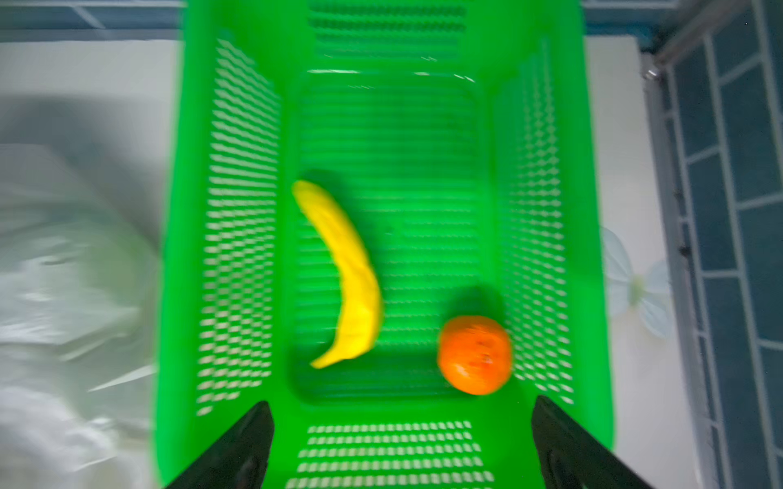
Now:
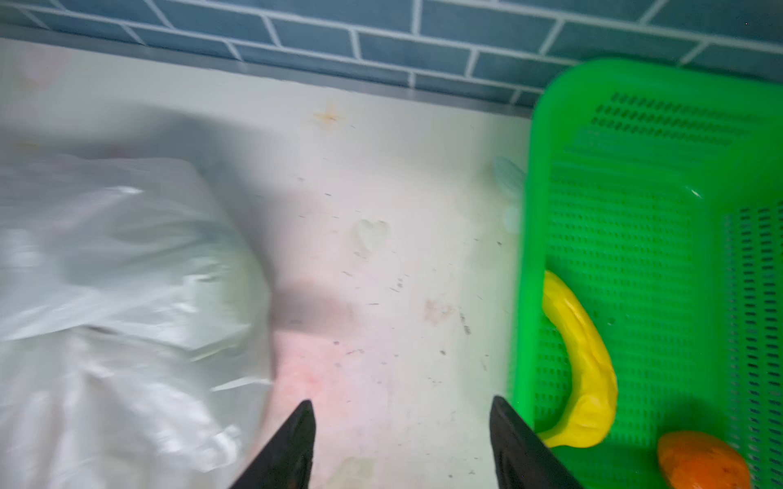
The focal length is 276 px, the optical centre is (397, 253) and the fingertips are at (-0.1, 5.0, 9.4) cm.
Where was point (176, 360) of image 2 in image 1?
[38, 359]
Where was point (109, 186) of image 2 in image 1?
out of view
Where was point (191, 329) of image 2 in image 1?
[50, 321]
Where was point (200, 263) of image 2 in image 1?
[44, 245]
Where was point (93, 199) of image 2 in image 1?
out of view
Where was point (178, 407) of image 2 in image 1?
[38, 408]
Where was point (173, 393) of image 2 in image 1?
[30, 394]
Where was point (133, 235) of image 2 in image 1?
out of view
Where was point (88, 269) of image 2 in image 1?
out of view
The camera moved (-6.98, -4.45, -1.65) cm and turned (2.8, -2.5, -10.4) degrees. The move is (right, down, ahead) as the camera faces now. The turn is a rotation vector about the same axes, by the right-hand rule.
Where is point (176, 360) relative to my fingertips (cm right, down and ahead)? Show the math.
In image 1: (38, 359)
Lens distortion: small
With the camera's turn undone = (38, 359) rotated by (-2.8, 2.5, 10.4) degrees = (51, 305)
Disparity in x = 51 − 176 = -125 px
Pixels from centre = 51 − 397 = -346 px
Depth = (focal length × move right − pixels from centre × move ahead) ÷ disparity = (276 × (-6.98) − (-346) × (-1.65)) ÷ (-125) = (-1926.48 − 570.9) ÷ (-125) = -2497.38 ÷ (-125) = 20.0 cm
Right of the camera ≈ -16.1 cm
Down from the camera ≈ 7.2 cm
From the fingertips = (right, down, depth) − fingertips = (-16.1, 7.2, 20.0) − (-0.1, 5.0, 9.4) = (-16.0, 2.2, 10.6) cm
Would the fingertips close on that exact spot? no
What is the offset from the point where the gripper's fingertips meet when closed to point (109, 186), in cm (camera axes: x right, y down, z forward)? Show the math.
In image 1: out of view, so can't triangulate
Depth by eye ≈ 19.4 cm
Right of the camera ≈ -20.3 cm
Down from the camera ≈ -4.5 cm
From the fingertips = (right, down, depth) − fingertips = (-20.3, -4.5, 19.4) − (-0.1, 5.0, 9.4) = (-20.2, -9.5, 10.0) cm
Would the fingertips close on that exact spot? no
